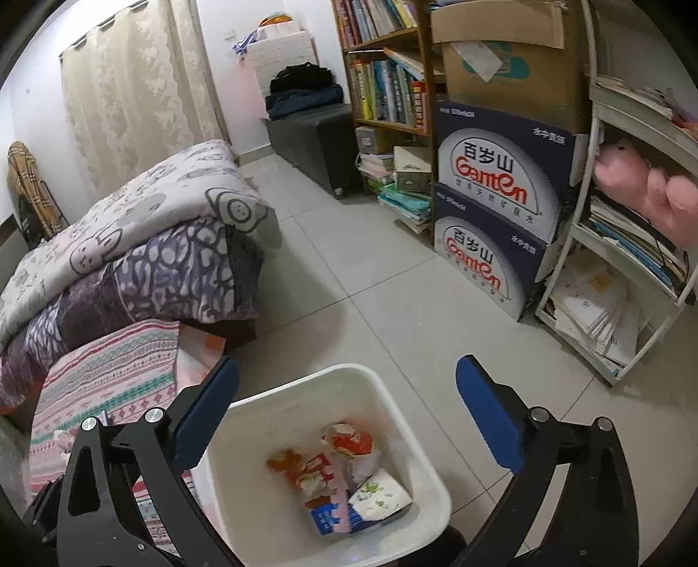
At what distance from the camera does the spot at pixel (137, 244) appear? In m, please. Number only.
0.439
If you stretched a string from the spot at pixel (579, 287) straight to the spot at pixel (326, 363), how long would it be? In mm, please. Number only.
645
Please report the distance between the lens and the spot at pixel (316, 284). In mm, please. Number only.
809
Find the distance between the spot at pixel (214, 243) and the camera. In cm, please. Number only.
48.1
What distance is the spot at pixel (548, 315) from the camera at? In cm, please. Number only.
51.3
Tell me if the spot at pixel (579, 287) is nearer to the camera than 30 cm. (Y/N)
N.
